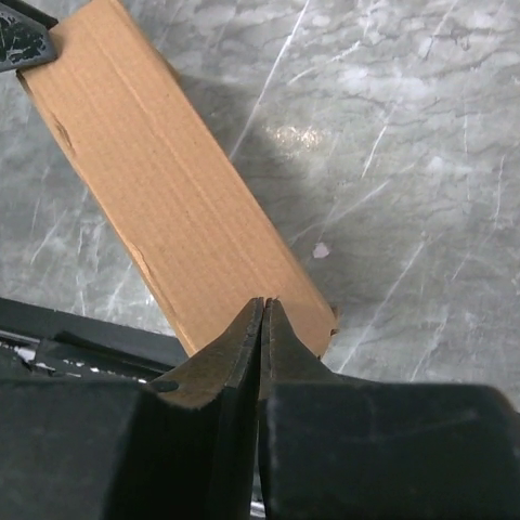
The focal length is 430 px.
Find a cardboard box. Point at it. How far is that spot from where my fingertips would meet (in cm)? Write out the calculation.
Where the fingertips would meet: at (263, 310), depth ≈ 14.9 cm
Cardboard box: at (204, 246), depth ≈ 17.3 cm
Ahead = object depth − fingertip depth = 17.3 − 14.9 = 2.4 cm
Right of the fingertips ≈ -2.5 cm
Down from the fingertips ≈ -2.3 cm
Straight-line distance = √(ahead² + right² + down²) = √(2.4² + (-2.5)² + (-2.3)²) = 4.2 cm
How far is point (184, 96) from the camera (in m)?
0.177
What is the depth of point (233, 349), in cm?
9.7
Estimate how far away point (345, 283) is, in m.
0.254
